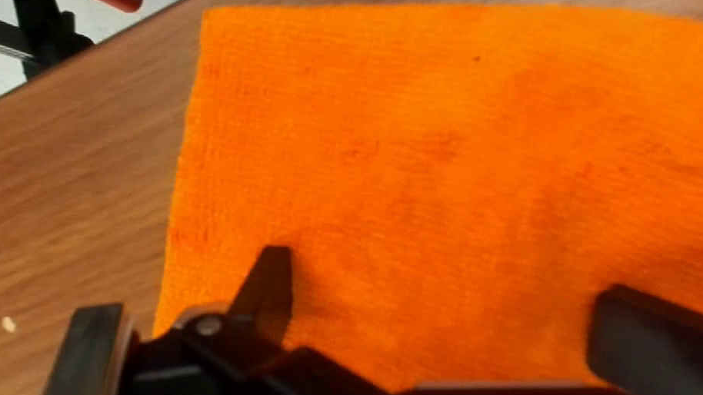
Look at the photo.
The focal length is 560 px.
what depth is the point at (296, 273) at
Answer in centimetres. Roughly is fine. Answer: 15 centimetres
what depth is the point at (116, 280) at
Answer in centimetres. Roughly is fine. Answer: 18 centimetres
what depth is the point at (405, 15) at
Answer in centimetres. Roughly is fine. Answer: 15 centimetres
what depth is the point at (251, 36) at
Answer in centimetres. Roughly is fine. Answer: 15 centimetres
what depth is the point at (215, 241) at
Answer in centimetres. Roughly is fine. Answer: 16 centimetres
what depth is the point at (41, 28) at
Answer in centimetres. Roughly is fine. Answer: 30 centimetres
